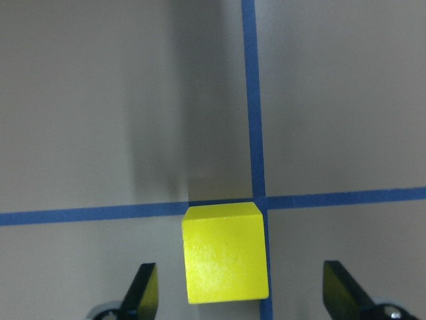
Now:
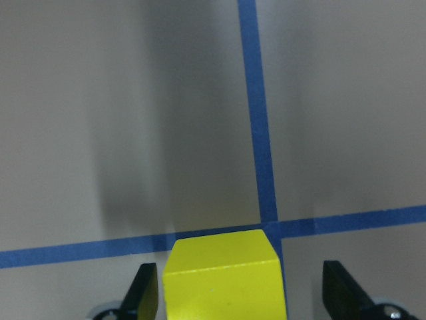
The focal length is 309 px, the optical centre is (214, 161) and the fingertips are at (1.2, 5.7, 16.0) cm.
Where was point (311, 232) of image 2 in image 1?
[290, 206]
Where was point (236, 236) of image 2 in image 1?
[234, 205]
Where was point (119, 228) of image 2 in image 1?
[146, 196]
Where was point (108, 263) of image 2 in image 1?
[137, 222]
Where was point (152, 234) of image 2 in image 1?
[171, 201]
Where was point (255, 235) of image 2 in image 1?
[248, 204]
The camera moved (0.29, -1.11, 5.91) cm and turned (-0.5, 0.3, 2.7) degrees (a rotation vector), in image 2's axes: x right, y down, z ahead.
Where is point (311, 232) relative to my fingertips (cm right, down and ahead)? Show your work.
In image 1: (290, 206)
Lens distortion: small
Without the rotation = (290, 206) rotated by (0.5, -0.3, -2.7) degrees = (290, 200)
Shift in y = 200 - 232 = -32 px
Pixels from centre = 200 - 161 = 39 px
Depth = (focal length * move down - pixels from centre * move ahead) / shift = (309 * (-1.11) - 39 * 5.91) / (-32) = (-342.99 - 230.49) / (-32) = -573.48 / (-32) = 17.9 cm
Right of the camera = (x - centre x) * depth / focal length = (311 - 214) * 17.9 / 309 = 5.6 cm
Down from the camera = (y - centre y) * depth / focal length = (232 - 161) * 17.9 / 309 = 4.1 cm
Offset = (right, down, depth) - fingertips = (5.6, 4.1, 17.9) - (1.2, 5.7, 16.0) = (4.4, -1.6, 1.9) cm
Is that point where the fingertips would close? no
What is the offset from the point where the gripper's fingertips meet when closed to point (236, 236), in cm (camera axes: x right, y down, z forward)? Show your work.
In image 1: (234, 205)
Lens distortion: small
Without the rotation = (234, 205) rotated by (0.5, -0.3, -2.7) degrees = (234, 201)
Shift in y = 201 - 236 = -35 px
Pixels from centre = 201 - 161 = 40 px
Depth = (focal length * move down - pixels from centre * move ahead) / shift = (309 * (-1.11) - 40 * 5.91) / (-35) = (-342.99 - 236.4) / (-35) = -579.39 / (-35) = 16.6 cm
Right of the camera = (x - centre x) * depth / focal length = (236 - 214) * 16.6 / 309 = 1.2 cm
Down from the camera = (y - centre y) * depth / focal length = (236 - 161) * 16.6 / 309 = 4.0 cm
Offset = (right, down, depth) - fingertips = (1.2, 4.0, 16.6) - (1.2, 5.7, 16.0) = (0.0, -1.7, 0.6) cm
Is that point where the fingertips would close? maybe
